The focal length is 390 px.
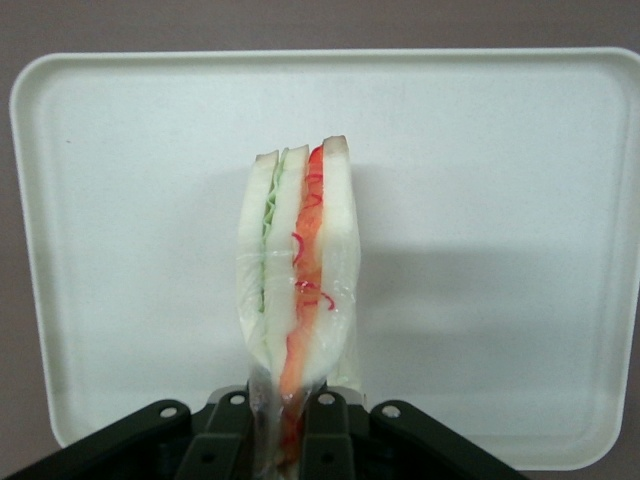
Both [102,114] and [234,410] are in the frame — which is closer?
[234,410]

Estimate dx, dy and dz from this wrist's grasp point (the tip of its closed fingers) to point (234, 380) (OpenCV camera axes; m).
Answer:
(-0.048, 0.039, 0.098)

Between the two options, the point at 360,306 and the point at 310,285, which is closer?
the point at 310,285

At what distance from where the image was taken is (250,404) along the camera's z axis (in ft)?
0.381

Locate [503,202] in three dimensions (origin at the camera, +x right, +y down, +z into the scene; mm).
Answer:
(112, -26, 239)

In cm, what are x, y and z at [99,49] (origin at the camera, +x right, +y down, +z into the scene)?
(-13.4, -11.8, 23.2)

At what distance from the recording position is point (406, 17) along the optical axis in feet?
0.736

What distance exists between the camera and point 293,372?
0.126 m

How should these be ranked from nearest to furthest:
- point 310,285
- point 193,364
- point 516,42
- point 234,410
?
point 234,410 < point 310,285 < point 516,42 < point 193,364

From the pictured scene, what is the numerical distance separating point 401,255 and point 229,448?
177 millimetres

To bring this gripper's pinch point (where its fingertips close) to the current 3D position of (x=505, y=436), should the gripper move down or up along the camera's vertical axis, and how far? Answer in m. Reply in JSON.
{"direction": "down", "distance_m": 0.079}

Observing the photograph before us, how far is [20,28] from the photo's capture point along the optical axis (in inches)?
9.08

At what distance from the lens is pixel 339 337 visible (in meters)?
0.131

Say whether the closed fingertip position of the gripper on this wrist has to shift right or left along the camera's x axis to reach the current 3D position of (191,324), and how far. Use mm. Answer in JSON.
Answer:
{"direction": "left", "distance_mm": 75}

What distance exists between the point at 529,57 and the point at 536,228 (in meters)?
0.101

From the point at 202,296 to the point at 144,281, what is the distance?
0.128ft

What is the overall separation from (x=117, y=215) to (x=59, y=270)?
0.055 meters

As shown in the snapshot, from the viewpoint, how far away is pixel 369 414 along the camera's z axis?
0.114 meters

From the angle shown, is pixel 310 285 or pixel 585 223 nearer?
pixel 310 285

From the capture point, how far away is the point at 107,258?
25.0 cm

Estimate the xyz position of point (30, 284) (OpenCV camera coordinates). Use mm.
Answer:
(-195, 26, 256)

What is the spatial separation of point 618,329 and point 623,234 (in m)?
0.062

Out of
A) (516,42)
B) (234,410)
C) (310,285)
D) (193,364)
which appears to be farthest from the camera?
(193,364)

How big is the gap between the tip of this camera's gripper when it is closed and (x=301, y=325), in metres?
0.041

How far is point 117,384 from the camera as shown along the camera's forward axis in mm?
264

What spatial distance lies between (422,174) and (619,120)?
120 millimetres

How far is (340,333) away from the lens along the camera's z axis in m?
0.132
